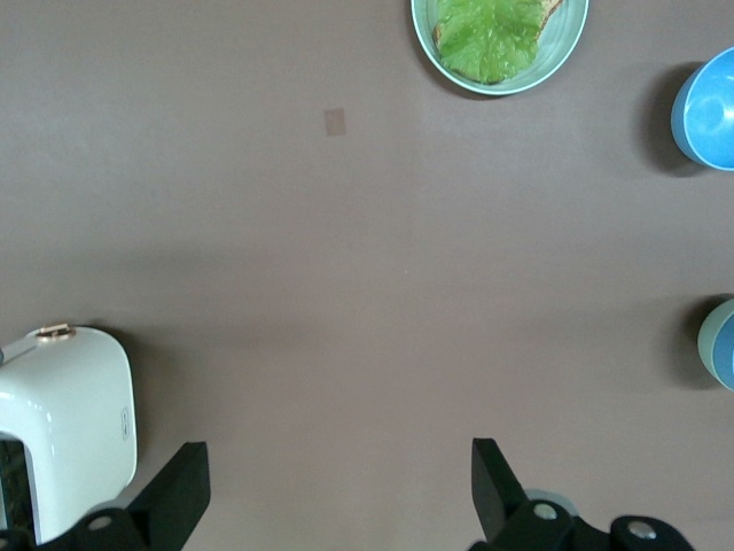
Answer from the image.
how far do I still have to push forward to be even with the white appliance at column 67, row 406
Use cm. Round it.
28 centimetres.
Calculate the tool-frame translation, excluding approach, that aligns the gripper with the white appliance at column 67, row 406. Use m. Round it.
0.30 metres to the left, 0.09 metres down.
